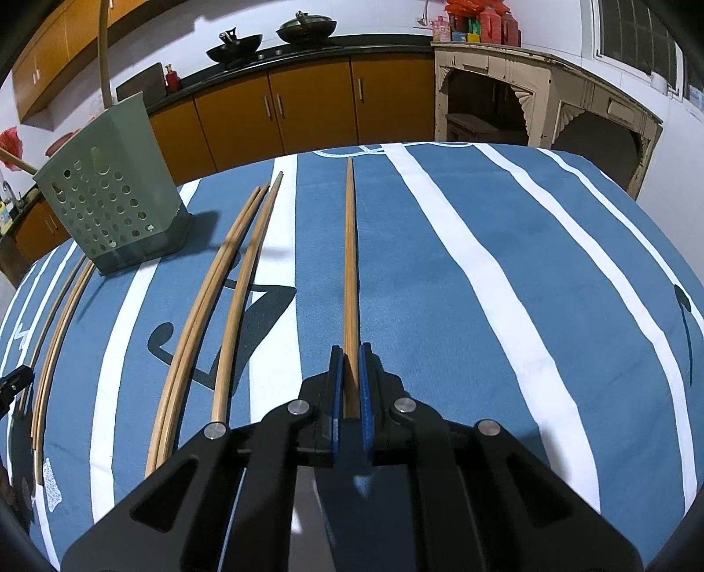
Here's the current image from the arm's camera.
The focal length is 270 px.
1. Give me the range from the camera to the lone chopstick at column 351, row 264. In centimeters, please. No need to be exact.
17
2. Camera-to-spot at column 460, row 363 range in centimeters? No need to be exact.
12
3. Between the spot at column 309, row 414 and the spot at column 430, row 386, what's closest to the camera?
spot at column 309, row 414
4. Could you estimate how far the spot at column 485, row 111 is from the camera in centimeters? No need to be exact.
109
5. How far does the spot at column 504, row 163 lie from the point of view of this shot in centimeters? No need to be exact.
27
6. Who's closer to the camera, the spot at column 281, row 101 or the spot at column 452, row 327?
spot at column 452, row 327
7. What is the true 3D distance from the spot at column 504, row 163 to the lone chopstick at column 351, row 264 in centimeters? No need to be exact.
25
